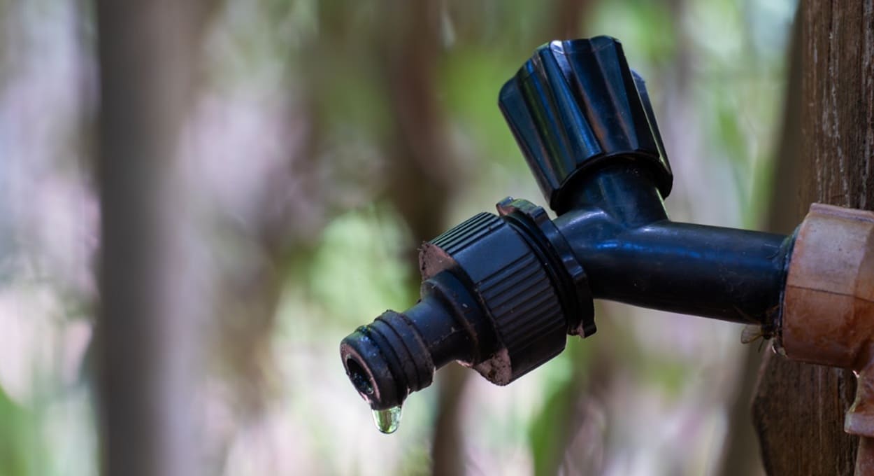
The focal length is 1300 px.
Input: the hose adapter how wide
Give it in inches. Just the number.
Output: 1.3
Input: the faucet handle broader than 2.8 inches
(Y/N)
Output: N
Input: What's your best estimate of how long the knurled nut located at (503,291) is (inches)? Just the number.
Output: 1.3
